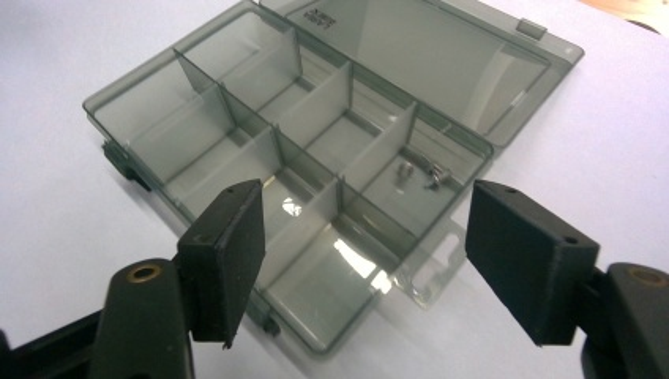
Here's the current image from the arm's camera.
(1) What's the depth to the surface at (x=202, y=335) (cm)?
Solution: The surface at (x=202, y=335) lies at roughly 7.3cm from the camera.
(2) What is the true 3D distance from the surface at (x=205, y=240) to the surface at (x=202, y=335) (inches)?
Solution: The distance separating the surface at (x=205, y=240) and the surface at (x=202, y=335) is roughly 0.8in.
